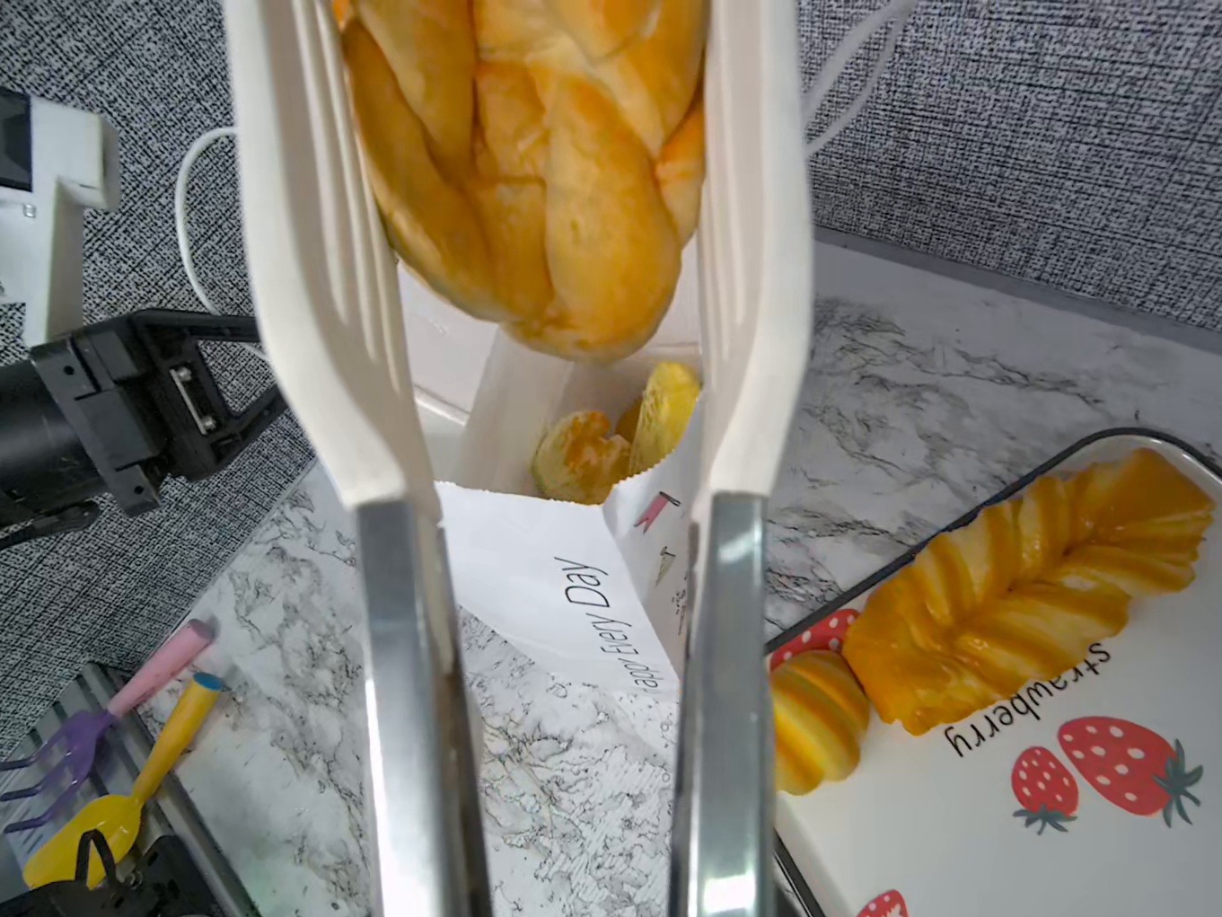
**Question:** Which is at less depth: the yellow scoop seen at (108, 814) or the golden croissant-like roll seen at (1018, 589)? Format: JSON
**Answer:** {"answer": "golden croissant-like roll"}

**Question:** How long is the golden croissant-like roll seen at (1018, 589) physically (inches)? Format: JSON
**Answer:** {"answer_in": 8.8}

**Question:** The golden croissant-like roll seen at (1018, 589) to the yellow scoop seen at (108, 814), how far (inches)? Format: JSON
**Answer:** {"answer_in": 27.8}

